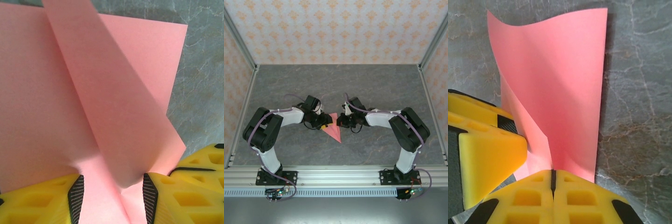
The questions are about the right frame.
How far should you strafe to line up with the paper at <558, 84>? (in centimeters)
right: 0.1cm
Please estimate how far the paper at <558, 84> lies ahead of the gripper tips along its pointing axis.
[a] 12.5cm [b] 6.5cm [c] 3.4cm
c
